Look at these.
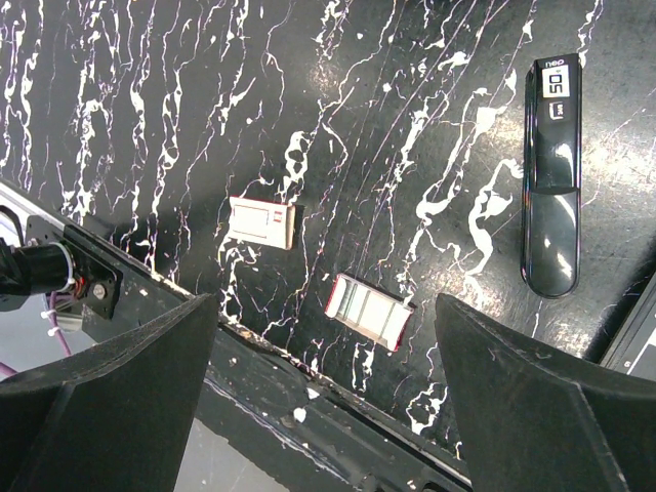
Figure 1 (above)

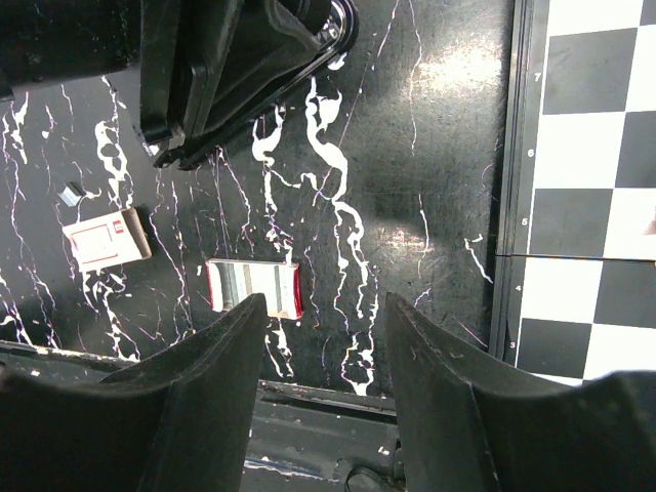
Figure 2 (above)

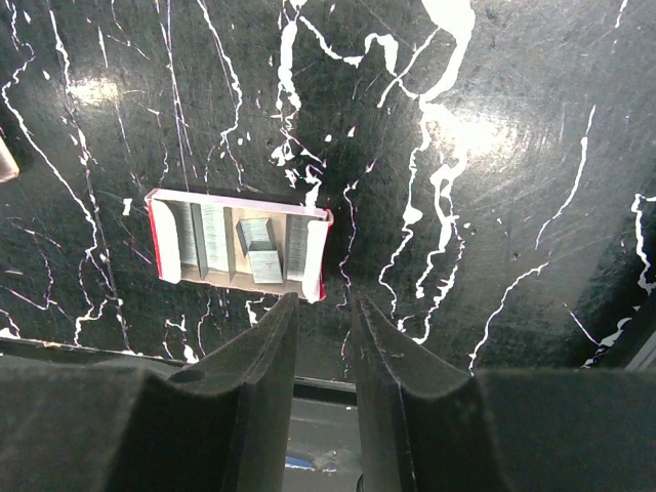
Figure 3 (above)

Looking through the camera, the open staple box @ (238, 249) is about 16.9 centimetres away.
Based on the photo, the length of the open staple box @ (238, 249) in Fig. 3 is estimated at 6.7 centimetres.
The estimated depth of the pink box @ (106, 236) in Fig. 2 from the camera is 30.9 centimetres.
